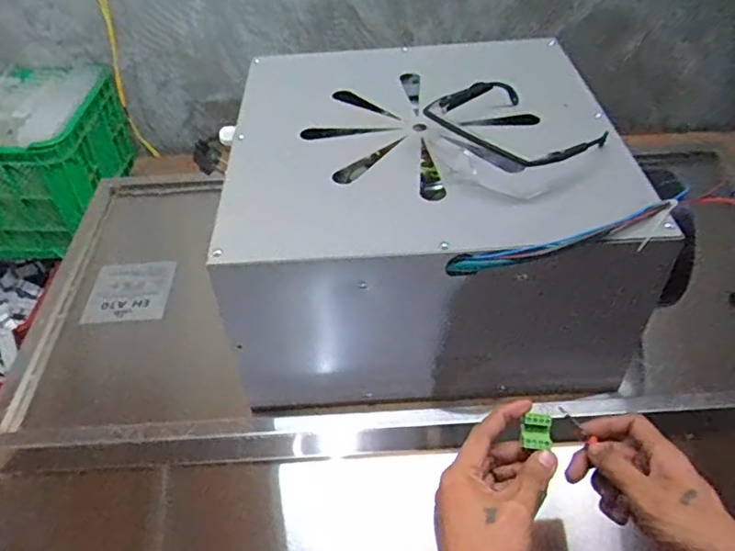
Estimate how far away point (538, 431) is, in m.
0.480
